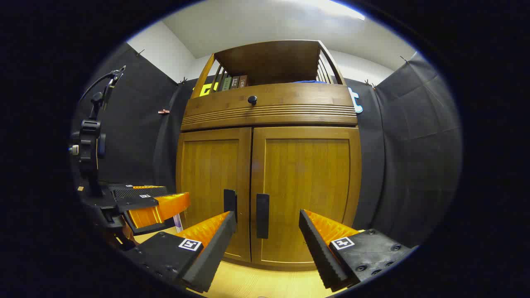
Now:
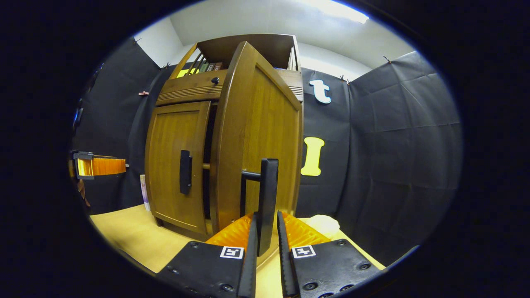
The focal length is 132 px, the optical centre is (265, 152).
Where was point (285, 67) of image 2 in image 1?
[315, 76]
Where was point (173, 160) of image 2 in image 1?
[213, 196]
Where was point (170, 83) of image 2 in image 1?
[194, 103]
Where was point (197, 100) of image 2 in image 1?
[233, 126]
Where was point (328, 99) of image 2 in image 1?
[360, 108]
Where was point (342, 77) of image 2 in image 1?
[367, 81]
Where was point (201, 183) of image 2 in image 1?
[249, 221]
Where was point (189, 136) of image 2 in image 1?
[230, 170]
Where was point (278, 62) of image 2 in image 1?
[306, 71]
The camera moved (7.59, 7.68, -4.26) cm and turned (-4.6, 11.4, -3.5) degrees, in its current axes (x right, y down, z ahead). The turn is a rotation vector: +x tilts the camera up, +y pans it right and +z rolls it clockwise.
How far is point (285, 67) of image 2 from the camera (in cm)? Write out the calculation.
In image 1: (315, 76)
Lens distortion: too large to triangulate
Depth by eye ≈ 75.2 cm
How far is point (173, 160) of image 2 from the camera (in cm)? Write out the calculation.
In image 1: (213, 196)
Lens distortion: too large to triangulate
Depth by eye ≈ 35.9 cm
